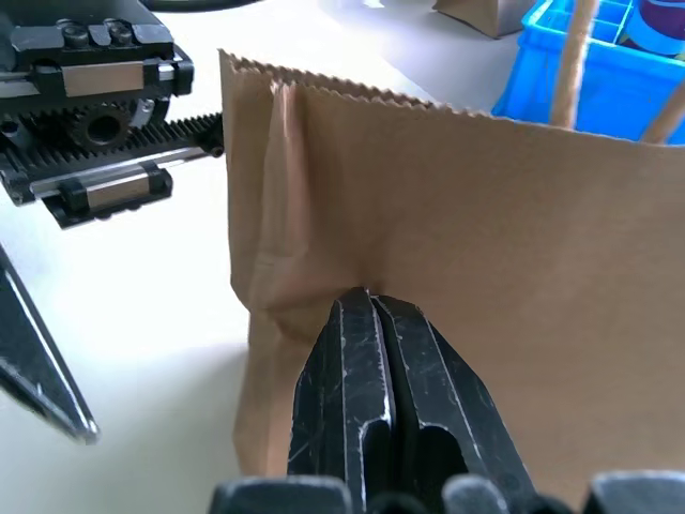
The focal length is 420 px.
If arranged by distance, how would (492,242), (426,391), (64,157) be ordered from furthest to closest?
1. (64,157)
2. (492,242)
3. (426,391)

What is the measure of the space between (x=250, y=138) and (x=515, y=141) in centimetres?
5.4

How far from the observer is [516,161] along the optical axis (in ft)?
0.259

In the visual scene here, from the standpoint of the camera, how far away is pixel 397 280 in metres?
0.096

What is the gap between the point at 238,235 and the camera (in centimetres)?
11.2

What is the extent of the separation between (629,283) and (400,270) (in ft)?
0.157

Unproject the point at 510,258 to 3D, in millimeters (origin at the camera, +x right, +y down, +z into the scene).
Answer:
(36, 0, 88)

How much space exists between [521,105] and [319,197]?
29.9 cm

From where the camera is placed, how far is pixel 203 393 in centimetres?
17.5

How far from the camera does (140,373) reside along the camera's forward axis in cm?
18.0

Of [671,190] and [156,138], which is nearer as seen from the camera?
[671,190]

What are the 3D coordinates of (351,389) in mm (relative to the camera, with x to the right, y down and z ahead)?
(2, 19, 61)

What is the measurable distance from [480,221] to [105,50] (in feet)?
0.336

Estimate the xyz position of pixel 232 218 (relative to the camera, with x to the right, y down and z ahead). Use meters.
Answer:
(-0.027, -0.010, 0.110)

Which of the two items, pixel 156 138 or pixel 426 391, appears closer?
pixel 426 391

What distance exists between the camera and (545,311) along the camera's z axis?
0.093 meters

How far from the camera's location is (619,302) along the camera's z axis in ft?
0.298

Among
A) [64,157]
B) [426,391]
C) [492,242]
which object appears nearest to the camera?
[426,391]

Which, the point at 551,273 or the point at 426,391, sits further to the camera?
the point at 551,273

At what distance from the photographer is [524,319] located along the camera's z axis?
0.310 feet

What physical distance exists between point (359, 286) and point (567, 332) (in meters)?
0.049

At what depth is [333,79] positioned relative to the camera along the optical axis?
8.2 centimetres

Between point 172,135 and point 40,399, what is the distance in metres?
0.089
